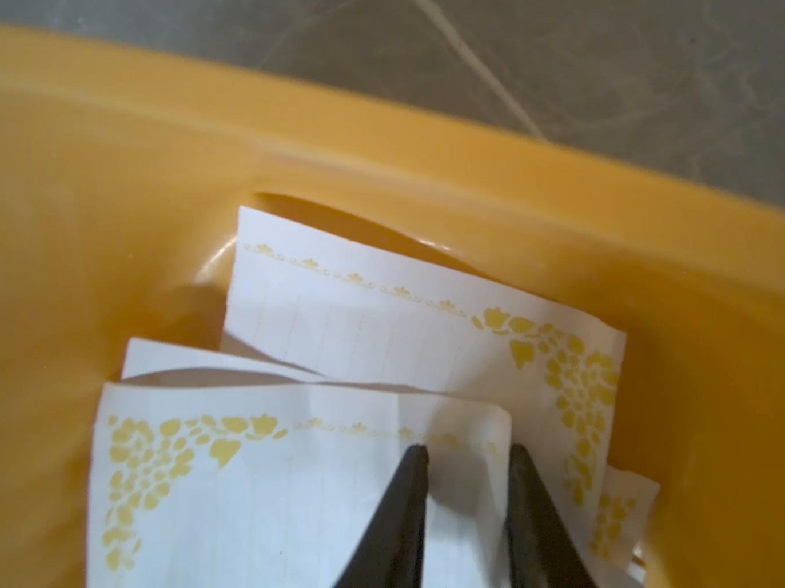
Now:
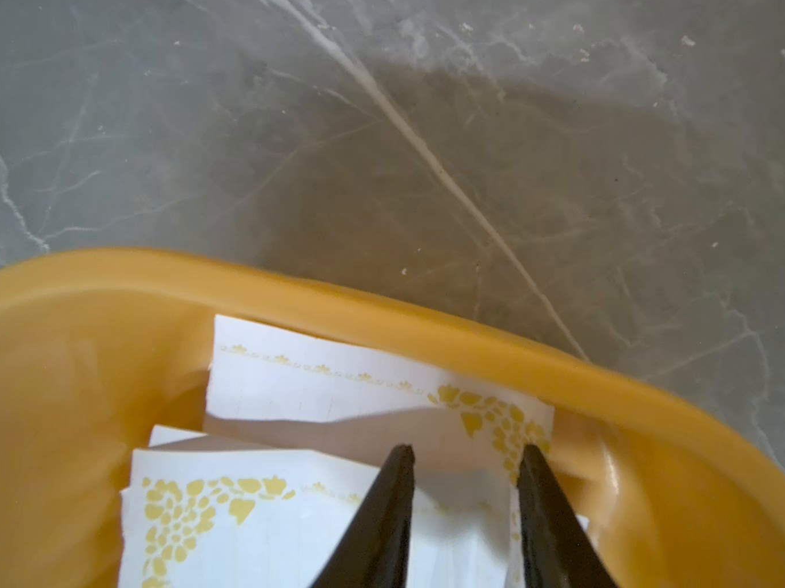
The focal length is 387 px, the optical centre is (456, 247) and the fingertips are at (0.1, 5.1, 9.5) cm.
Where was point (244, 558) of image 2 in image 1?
[227, 505]
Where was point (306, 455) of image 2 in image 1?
[303, 389]
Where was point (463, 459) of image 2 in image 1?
[509, 392]
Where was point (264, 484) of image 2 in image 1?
[251, 423]
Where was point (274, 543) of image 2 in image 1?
[261, 487]
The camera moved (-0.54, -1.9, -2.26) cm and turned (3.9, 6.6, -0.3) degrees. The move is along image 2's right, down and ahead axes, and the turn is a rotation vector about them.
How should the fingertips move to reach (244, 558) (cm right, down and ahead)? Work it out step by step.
Same point in image 1: (227, 505)
Lens distortion: small
Corrected for the turn = (227, 505) rotated by (-3.9, -6.6, 0.3) degrees = (146, 568)
Parallax in x = 146 - 244 = -98 px
Pixels from centre = 146 - 456 = -310 px
Depth = (focal length × move right - pixels from centre × move ahead) / parallax = (387 × (-0.54) - (-310) × (-2.26)) / (-98) = (-208.98 - 700.6) / (-98) = -909.58 / (-98) = 9.3 cm
Right of the camera ≈ -5.1 cm
Down from the camera ≈ 7.0 cm
From the fingertips = (right, down, depth) - fingertips = (-5.1, 7.0, 9.3) - (0.1, 5.1, 9.5) = (-5.2, 1.9, -0.2) cm
Between the fingers? no
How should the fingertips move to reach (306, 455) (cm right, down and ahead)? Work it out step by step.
Same point in image 1: (303, 389)
Lens distortion: small
Corrected for the turn = (303, 389) rotated by (-3.9, -6.6, 0.3) degrees = (242, 428)
Parallax in x = 242 - 306 = -64 px
Pixels from centre = 242 - 456 = -214 px
Depth = (focal length × move right - pixels from centre × move ahead) / parallax = (387 × (-0.54) - (-214) × (-2.26)) / (-64) = (-208.98 - 483.64) / (-64) = -692.62 / (-64) = 10.8 cm
Right of the camera ≈ -4.2 cm
Down from the camera ≈ 5.4 cm
From the fingertips = (right, down, depth) - fingertips = (-4.2, 5.4, 10.8) - (0.1, 5.1, 9.5) = (-4.3, 0.3, 1.3) cm
Between the fingers? maybe
